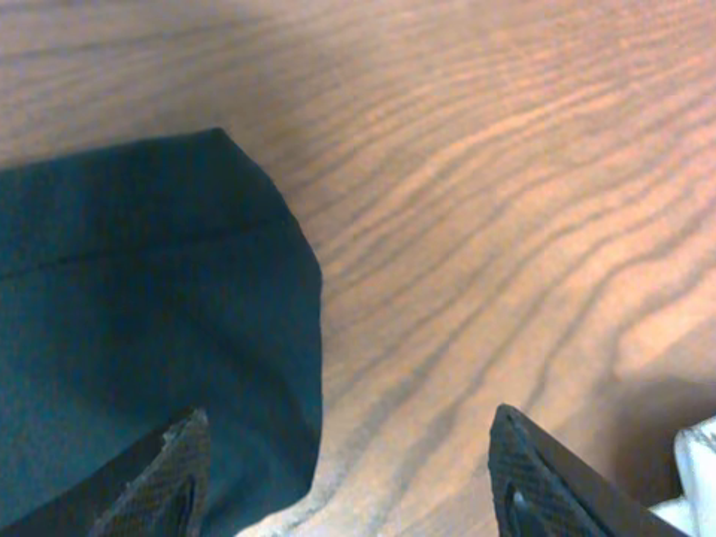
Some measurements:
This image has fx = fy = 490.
distance from camera to the point at (x=591, y=212)? roughly 22 centimeters
distance from camera to the point at (x=328, y=114)? roughly 18 centimeters
distance from camera to the point at (x=3, y=394)? roughly 14 centimeters
distance from camera to the point at (x=442, y=391)? roughly 18 centimeters
